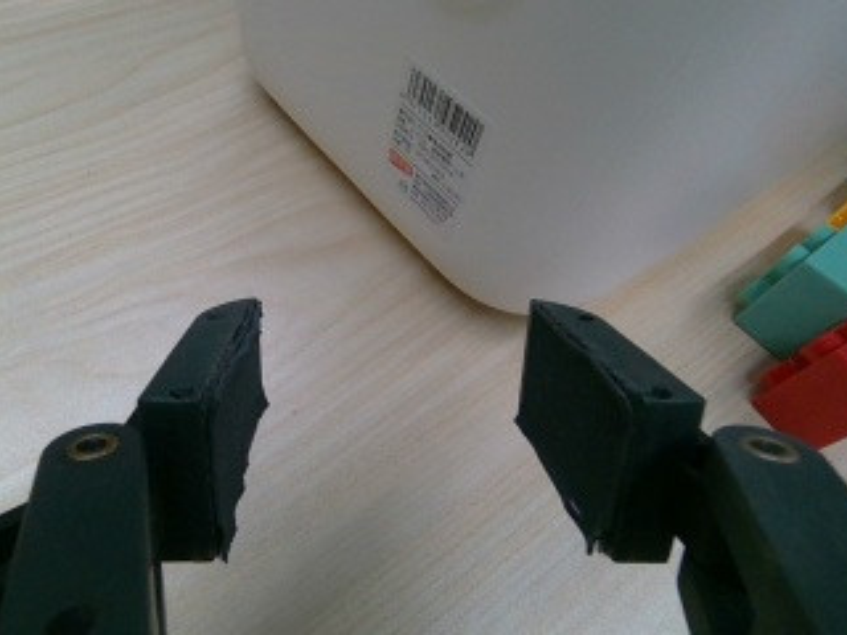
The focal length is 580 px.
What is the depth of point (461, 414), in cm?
15.7
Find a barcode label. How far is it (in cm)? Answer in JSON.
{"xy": [451, 115], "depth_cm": 13.1}
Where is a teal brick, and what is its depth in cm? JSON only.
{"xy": [840, 271], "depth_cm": 15.9}
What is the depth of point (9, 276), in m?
0.17
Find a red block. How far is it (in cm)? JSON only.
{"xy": [835, 390], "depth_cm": 14.6}
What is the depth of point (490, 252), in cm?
14.8
